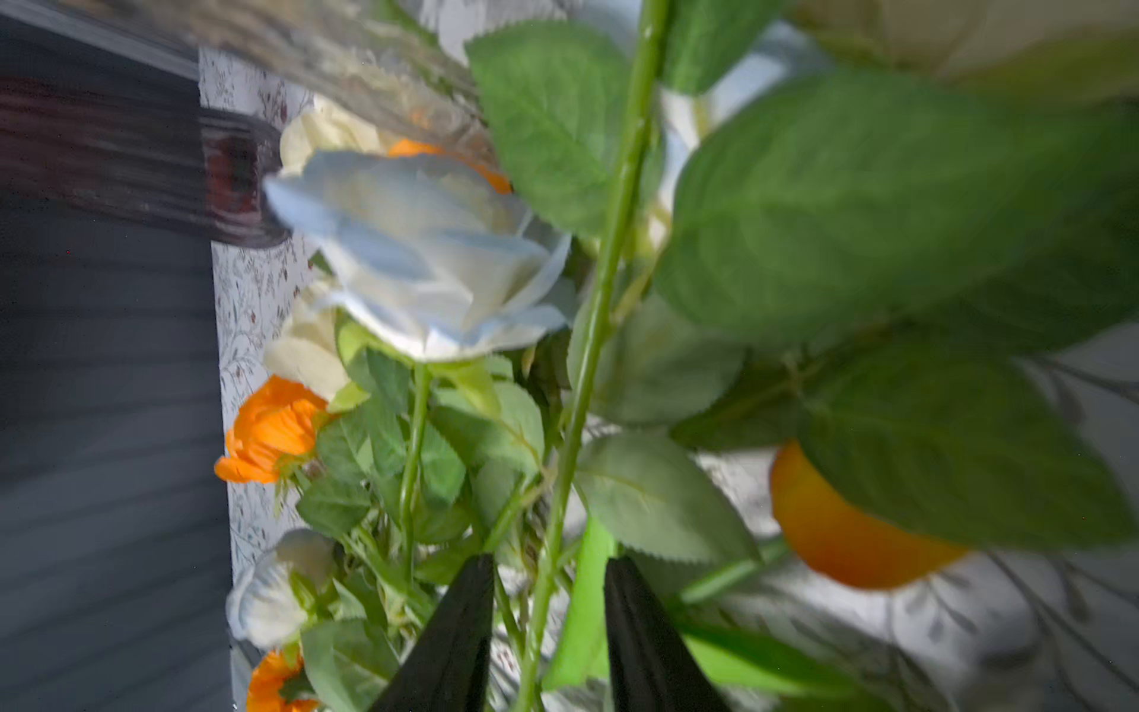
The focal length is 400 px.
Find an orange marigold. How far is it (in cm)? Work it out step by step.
Location: (274, 428)
Edges: (237, 417), (301, 454)
Apparent size = sqrt((301 - 237)^2 + (454 - 417)^2) = 74 px
Actual size ≈ 4.9 cm
Depth = focal length * actual size / apparent size = 400 * 4.9 / 74 = 26.5 cm
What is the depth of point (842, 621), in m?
0.112
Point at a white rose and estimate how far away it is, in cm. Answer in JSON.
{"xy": [441, 253], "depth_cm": 8.5}
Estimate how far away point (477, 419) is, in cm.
13.7
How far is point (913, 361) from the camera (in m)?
0.077
